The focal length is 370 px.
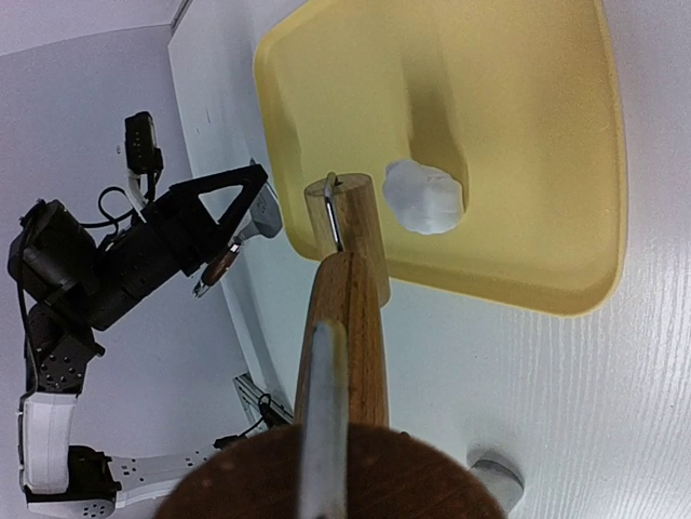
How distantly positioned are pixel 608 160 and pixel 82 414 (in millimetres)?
824

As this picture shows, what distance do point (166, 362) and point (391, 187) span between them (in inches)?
24.96

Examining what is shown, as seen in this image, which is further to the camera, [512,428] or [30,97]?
[30,97]

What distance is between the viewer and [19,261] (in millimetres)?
214

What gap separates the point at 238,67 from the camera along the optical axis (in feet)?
1.241

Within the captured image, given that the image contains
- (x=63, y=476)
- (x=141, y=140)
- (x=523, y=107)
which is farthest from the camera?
(x=63, y=476)

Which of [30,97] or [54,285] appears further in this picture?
[30,97]

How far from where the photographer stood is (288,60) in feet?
0.986

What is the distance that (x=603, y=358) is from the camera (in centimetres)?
16.5

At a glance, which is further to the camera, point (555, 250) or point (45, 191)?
point (45, 191)

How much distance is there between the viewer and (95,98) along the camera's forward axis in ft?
1.732

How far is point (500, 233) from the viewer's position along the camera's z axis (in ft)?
0.653

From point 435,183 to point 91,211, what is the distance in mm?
608

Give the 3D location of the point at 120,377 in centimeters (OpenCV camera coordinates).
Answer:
(-41.6, 22.5, 60.7)

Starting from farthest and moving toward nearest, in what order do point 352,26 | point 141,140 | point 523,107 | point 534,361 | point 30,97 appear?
point 30,97
point 141,140
point 352,26
point 534,361
point 523,107

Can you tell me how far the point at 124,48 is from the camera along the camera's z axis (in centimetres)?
54.0

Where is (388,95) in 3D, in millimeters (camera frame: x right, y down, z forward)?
(34, -109, 230)

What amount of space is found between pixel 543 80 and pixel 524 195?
0.202 ft

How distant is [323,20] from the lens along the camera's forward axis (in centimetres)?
24.9

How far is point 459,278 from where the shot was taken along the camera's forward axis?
234 millimetres

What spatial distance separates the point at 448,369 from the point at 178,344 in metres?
0.573

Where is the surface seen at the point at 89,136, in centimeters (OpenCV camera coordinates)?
(-44.0, -21.8, 53.3)

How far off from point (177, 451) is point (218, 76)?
728 mm
